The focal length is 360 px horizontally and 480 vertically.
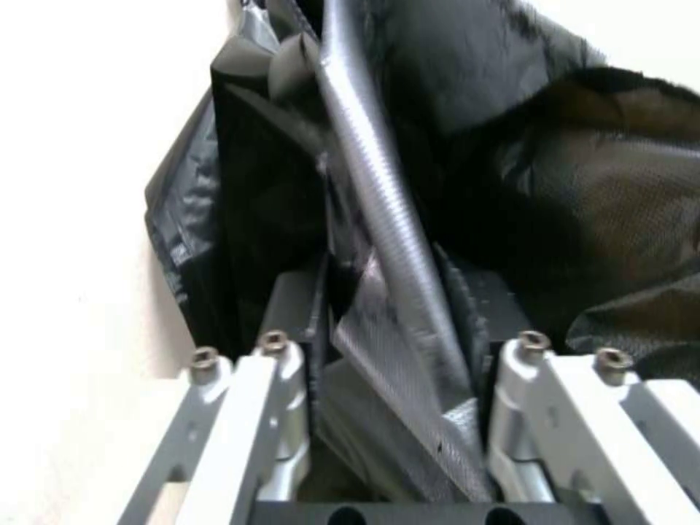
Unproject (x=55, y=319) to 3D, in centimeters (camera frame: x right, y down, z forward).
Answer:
(-19.1, 2.6, 22.7)

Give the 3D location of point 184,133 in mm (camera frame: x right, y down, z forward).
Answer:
(-106, -63, 226)

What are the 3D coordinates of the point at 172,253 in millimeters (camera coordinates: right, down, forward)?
(-104, -5, 206)

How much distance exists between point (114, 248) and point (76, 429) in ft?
0.308

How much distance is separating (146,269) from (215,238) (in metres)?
0.071

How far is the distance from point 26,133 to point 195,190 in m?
0.107

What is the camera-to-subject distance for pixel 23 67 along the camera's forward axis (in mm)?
213

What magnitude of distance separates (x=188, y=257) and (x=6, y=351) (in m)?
0.125

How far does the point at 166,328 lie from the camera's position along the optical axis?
0.257m

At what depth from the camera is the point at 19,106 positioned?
0.700 feet

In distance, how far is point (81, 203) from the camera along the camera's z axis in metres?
0.230

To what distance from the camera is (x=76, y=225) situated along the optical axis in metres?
0.229

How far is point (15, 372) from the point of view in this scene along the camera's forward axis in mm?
220

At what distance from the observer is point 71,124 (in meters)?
0.225

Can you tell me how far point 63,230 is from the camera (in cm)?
22.7

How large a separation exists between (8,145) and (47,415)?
0.422 ft

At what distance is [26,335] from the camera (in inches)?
8.71

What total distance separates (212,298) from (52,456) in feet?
0.452
